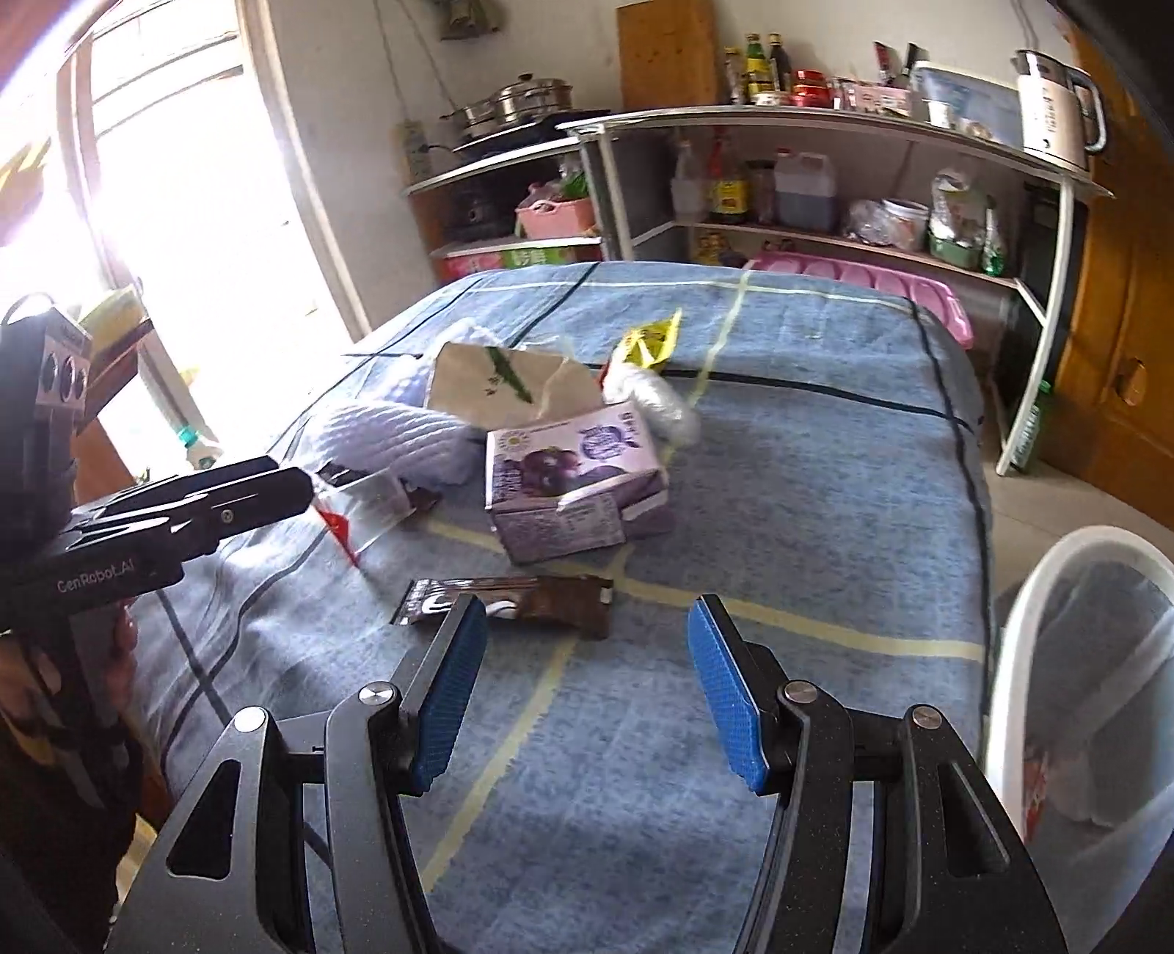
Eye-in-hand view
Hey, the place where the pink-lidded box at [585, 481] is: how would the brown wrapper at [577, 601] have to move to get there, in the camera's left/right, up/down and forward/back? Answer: right 0.003 metres, then up 0.045 metres, then forward 0.007 metres
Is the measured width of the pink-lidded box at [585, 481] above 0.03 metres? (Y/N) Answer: Y
